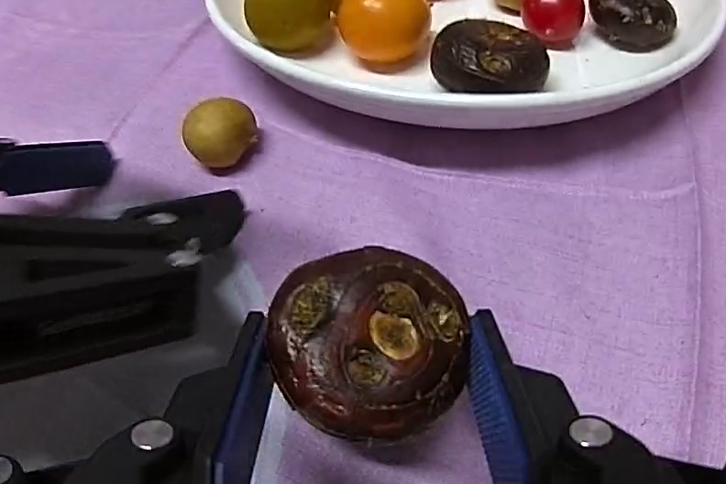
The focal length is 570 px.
In terms of the image's left and right, which way does the dark brown fruit located at (368,341) go to reach the small yellow-green fruit located at (220,133)?
Answer: left
Which way does the small yellow-green fruit located at (220,133) need to move relative to the camera to reach the dark brown fruit located at (368,341), farther or closer?
Answer: closer
In terms of width, is the small yellow-green fruit located at (220,133) smaller than 0.5 inches? Yes or no?
Answer: no
which way does the dark brown fruit located at (368,341) move in the image to get to the small yellow-green fruit located at (220,133), up or down?
Answer: up
